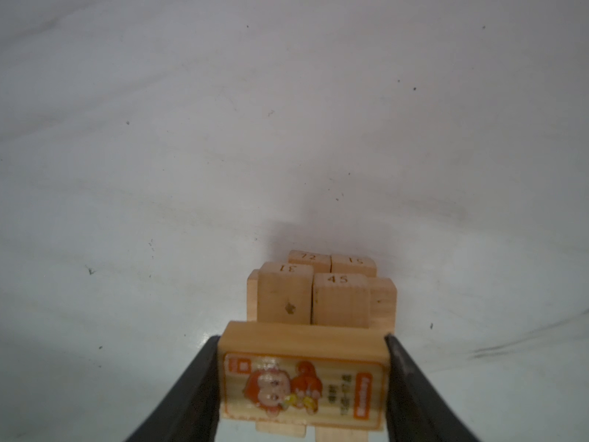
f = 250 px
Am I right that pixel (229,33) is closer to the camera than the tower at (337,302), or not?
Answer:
no
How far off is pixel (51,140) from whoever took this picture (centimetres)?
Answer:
That's 16.1cm.
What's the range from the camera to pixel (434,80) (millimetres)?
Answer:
It's about 128mm away.
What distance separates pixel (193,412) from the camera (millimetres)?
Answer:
About 64mm from the camera.
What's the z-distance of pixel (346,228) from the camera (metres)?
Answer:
0.146m from the camera.
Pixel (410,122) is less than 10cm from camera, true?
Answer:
no
